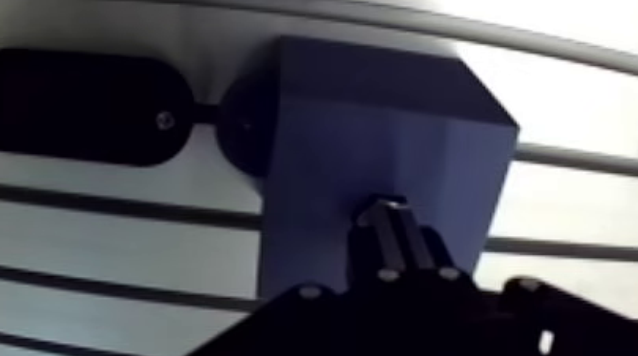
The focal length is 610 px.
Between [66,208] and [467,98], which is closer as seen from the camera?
[467,98]

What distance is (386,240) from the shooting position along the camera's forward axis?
157 millimetres

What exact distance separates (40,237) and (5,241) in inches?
0.83

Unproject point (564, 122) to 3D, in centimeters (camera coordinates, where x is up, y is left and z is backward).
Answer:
(2.5, -11.0, -25.5)

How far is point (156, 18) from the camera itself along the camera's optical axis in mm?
226

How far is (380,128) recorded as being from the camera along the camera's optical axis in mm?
177

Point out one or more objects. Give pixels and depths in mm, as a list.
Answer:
- black oblong holder [76,106]: 227 mm
- blue block [375,156]: 181 mm

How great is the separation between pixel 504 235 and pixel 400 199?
0.117 meters

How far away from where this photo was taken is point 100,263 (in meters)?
0.280

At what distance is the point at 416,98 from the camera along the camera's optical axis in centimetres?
18.8

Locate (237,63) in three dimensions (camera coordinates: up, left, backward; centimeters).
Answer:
(4.6, 3.3, -23.8)

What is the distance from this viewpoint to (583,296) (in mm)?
306

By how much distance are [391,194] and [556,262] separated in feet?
0.499

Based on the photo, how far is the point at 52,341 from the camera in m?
0.304

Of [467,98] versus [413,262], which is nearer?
[413,262]

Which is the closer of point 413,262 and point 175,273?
point 413,262

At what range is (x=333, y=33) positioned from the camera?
0.767 feet

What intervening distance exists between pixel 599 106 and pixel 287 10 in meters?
0.145
